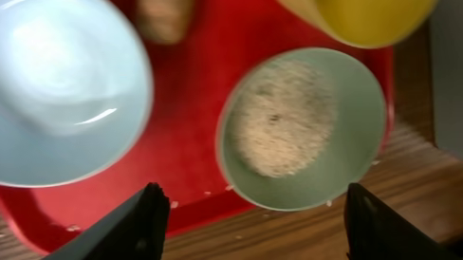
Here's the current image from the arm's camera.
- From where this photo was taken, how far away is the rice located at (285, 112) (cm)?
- approximately 23.3 cm
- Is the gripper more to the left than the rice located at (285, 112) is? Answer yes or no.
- yes
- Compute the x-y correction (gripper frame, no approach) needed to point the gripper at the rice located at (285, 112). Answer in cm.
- right by 2.2 cm and down by 4.5 cm
